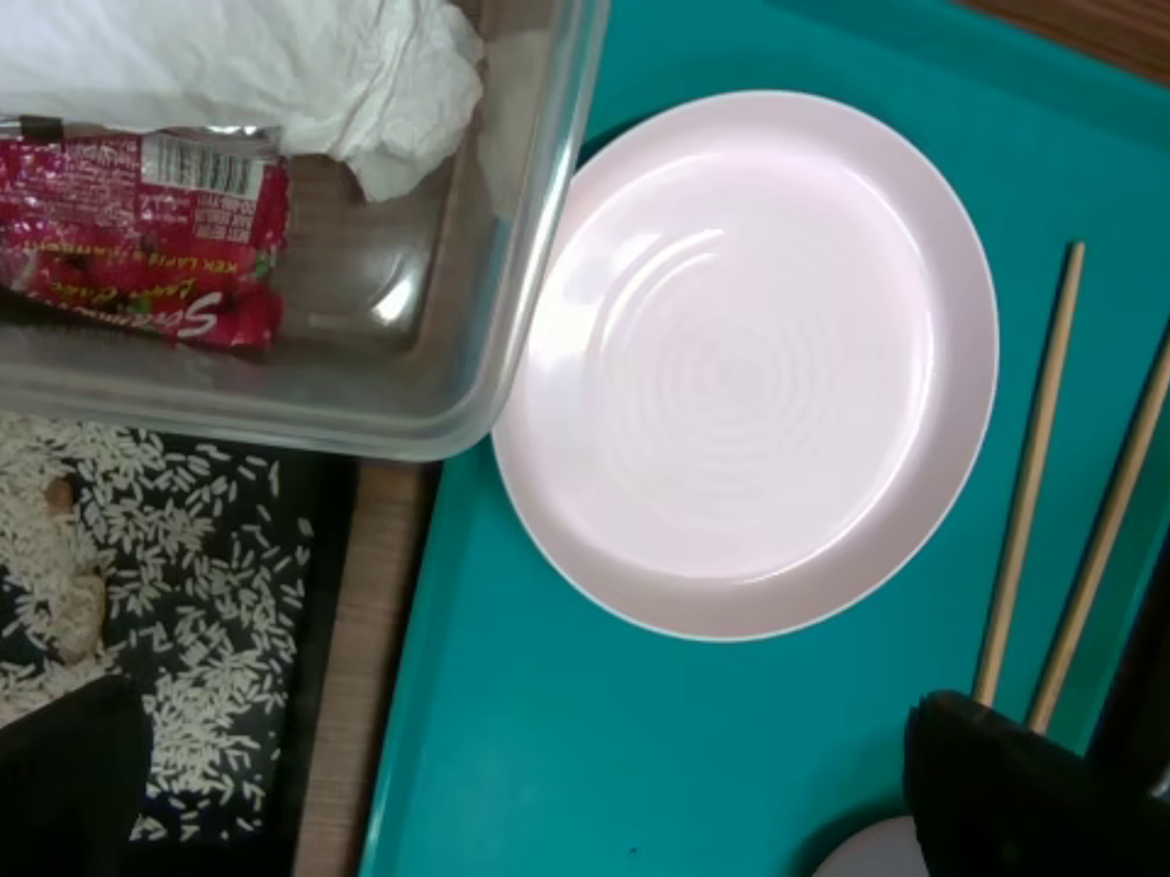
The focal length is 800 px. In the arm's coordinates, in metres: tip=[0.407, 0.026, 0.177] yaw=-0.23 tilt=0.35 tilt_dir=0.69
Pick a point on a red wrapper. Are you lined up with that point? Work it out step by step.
Red wrapper: at (120, 222)
Where the gripper would land: (413, 448)
Gap right in the image ~ -0.083 m
Gap up in the image ~ 0.071 m
Image right, in the arm's axes = (cos(yaw), sin(yaw)) = (cos(-0.23), sin(-0.23)) = (0.974, -0.228)
Image up, in the arm's axes = (-sin(yaw), cos(yaw)) = (0.228, 0.974)
Move = gap right * image right + gap up * image up = -0.083 * (0.974, -0.228) + 0.071 * (0.228, 0.974) = (-0.065, 0.088) m
New position = tip + move = (0.407, 0.026) + (-0.065, 0.088) = (0.342, 0.114) m
Length of the move = sqrt((-0.065)**2 + 0.088**2) = 0.109 m
Lined up (within 0.02 m)? 0.109 >= 0.02, so no
